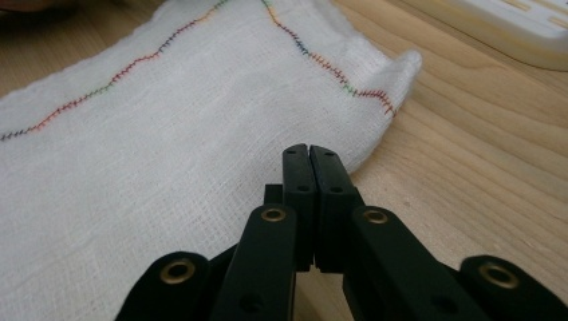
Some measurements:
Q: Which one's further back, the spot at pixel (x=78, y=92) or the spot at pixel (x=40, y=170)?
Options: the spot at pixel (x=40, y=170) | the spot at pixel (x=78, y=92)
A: the spot at pixel (x=78, y=92)
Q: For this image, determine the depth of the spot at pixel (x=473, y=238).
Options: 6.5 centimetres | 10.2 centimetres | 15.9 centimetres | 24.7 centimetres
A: 10.2 centimetres
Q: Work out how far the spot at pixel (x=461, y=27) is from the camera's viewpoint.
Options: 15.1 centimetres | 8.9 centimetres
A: 15.1 centimetres
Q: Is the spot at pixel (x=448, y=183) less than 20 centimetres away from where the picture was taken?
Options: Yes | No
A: Yes
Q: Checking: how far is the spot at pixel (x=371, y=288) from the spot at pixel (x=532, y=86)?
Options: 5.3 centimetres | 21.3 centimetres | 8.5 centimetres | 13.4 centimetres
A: 13.4 centimetres
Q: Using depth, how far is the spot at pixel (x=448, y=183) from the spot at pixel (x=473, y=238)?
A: 2.2 centimetres
